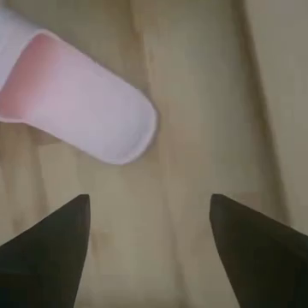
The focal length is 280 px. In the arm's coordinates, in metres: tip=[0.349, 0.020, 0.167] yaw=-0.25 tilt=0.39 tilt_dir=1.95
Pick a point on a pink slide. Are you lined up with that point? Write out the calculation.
Pink slide: at (46, 85)
Spot straight below the gripper: (179, 166)
Gap right in the image ≈ -0.127 m
Gap up in the image ≈ 0.081 m
Image right, in the arm's axes = (cos(yaw), sin(yaw)) = (cos(-0.25), sin(-0.25)) = (0.969, -0.247)
Image up, in the arm's axes = (-sin(yaw), cos(yaw)) = (0.247, 0.969)
Move = gap right × image right + gap up × image up = -0.127 × (0.969, -0.247) + 0.081 × (0.247, 0.969) = (-0.103, 0.110) m
New position = tip + move = (0.349, 0.020) + (-0.103, 0.110) = (0.246, 0.130) m
Distance to move = √((-0.103)² + 0.110²) = 0.151 m
Lined up (within 0.02 m)? 0.151 ≥ 0.02, so no
